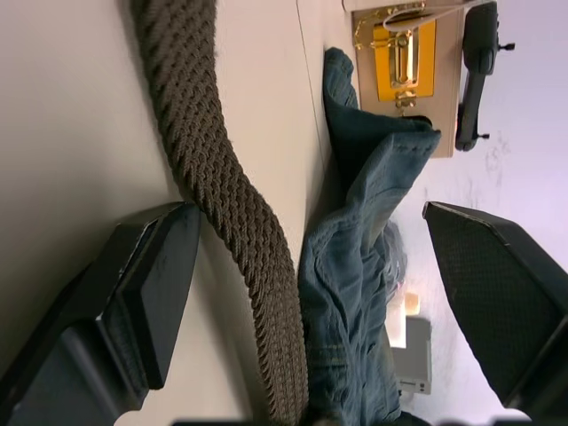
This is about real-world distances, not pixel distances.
The distance of the point at column 517, row 253 from the point at column 300, row 230 is about 16.4 cm.
Of the two, the point at column 49, row 280 and the point at column 377, row 203, the one nearest the camera is the point at column 49, row 280.
The point at column 272, row 292 and the point at column 500, row 171 are 70.3 cm apart.
The point at column 500, row 171 has a depth from the camera of 66.4 cm.
Of the point at column 272, row 292 and the point at column 517, row 253, the one farther from the camera is the point at column 272, row 292.
